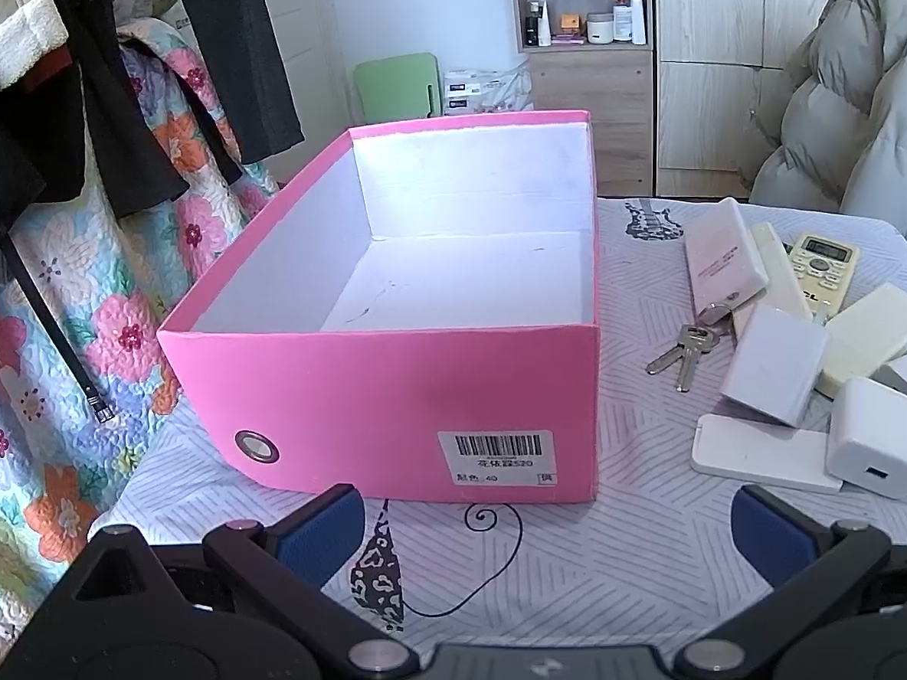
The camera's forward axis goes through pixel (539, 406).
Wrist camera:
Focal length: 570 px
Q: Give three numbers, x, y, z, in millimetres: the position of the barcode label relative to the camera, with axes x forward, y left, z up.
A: (247, 18, -45)
